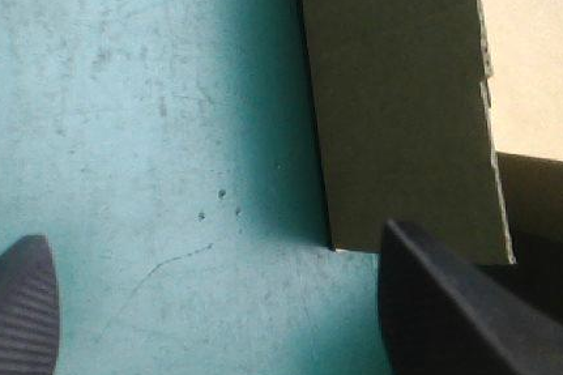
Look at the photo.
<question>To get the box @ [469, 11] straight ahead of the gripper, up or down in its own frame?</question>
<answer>It's up in the gripper's frame.</answer>
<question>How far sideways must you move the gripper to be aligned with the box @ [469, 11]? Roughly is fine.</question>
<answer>Around 0.08 metres to the right.</answer>
